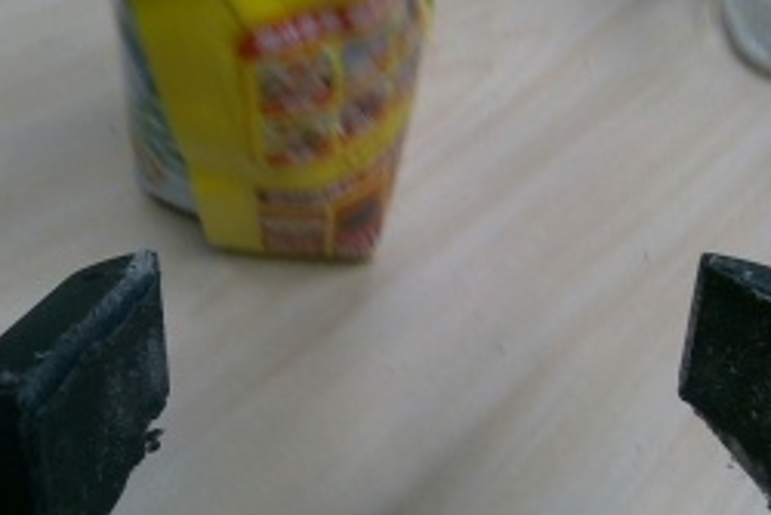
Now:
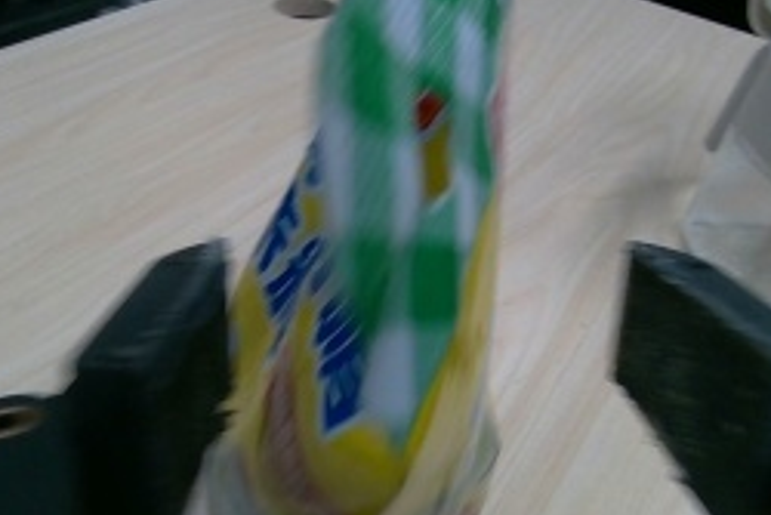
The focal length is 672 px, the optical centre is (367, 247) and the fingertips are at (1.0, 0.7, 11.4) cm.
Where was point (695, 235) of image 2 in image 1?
[738, 9]
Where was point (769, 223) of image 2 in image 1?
out of view
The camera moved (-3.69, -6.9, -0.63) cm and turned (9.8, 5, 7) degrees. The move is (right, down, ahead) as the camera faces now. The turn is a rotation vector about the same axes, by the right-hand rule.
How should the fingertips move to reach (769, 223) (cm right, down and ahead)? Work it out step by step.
Match in image 1: out of view, so can't triangulate
Estimated depth ≈ 28.6 cm
Right of the camera ≈ 17.3 cm
Down from the camera ≈ -1.0 cm
Offset = (right, down, depth) - fingertips = (17.3, -1.0, 28.6) - (1.0, 0.7, 11.4) = (16.3, -1.7, 17.2) cm
Is that point where the fingertips would close? no
